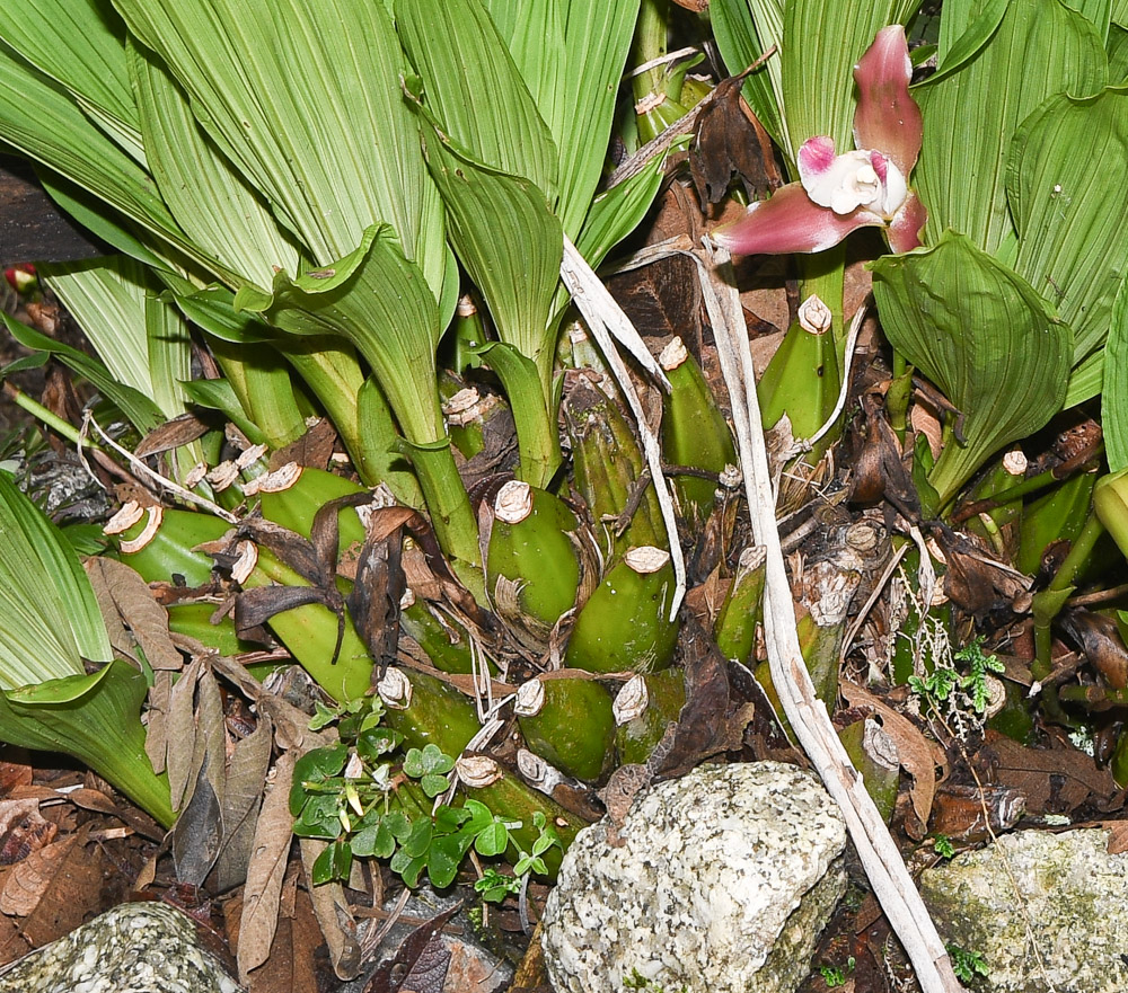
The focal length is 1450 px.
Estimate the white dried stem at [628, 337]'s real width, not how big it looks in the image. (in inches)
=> 0.7 inches
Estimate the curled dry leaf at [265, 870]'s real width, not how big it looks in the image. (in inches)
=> 0.6 inches
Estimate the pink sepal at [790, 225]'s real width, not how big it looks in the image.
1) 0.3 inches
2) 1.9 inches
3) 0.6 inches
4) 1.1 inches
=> 4) 1.1 inches
